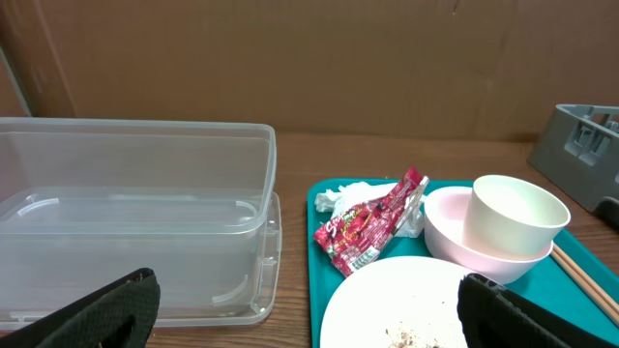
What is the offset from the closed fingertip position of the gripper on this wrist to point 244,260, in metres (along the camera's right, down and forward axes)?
(-0.048, 0.029, 0.135)

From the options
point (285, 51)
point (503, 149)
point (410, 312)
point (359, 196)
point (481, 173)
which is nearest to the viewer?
point (410, 312)

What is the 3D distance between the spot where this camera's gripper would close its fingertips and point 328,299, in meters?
0.206

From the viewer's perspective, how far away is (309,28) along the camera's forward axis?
0.524 meters

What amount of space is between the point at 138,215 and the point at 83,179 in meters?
0.092

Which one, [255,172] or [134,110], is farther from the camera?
[134,110]

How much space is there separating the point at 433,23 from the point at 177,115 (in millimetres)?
491

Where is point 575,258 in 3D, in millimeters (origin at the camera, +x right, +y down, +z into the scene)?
(286, 90, 336)

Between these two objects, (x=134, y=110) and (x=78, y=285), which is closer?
(x=78, y=285)

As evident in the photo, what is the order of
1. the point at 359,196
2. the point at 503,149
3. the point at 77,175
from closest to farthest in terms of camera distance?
the point at 359,196 < the point at 77,175 < the point at 503,149

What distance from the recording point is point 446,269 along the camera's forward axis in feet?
0.965

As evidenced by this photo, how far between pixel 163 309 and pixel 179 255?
0.077 m

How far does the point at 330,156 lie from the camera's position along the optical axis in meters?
0.534

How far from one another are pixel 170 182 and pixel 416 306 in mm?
316

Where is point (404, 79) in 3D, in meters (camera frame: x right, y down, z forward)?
(0.170, -0.173, 0.568)

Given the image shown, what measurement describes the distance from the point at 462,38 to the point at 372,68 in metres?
0.157

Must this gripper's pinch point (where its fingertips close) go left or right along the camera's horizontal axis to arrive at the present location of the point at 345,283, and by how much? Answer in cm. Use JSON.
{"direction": "right", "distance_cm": 3.1}

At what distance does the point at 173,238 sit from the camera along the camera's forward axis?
0.209 meters

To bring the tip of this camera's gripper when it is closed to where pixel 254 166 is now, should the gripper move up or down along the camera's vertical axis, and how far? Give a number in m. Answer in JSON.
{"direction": "up", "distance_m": 0.044}

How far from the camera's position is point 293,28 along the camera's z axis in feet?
1.720

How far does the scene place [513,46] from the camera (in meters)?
0.539

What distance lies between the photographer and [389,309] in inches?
10.54

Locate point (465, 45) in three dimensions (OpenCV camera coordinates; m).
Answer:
(0.267, -0.223, 0.537)

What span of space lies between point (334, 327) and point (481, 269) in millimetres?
146

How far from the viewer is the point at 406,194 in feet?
1.086

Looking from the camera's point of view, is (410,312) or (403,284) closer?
(410,312)

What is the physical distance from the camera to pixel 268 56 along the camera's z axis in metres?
0.549
